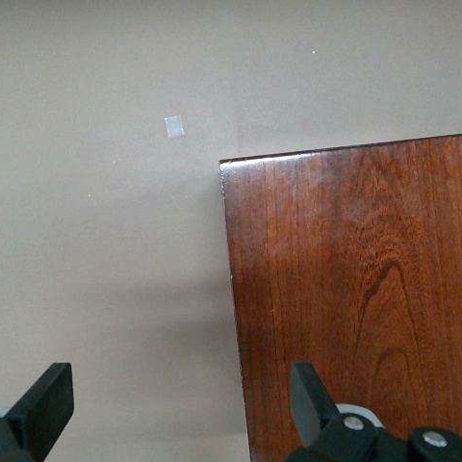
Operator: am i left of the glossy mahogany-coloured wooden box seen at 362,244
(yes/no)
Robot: Yes
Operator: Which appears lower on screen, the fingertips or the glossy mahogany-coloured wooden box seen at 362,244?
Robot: The fingertips
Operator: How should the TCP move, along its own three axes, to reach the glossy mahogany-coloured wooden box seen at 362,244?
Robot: Right by 16.0 centimetres, up by 3.6 centimetres, forward by 19.8 centimetres
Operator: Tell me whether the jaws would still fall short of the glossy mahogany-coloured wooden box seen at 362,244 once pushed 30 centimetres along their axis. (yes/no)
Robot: No
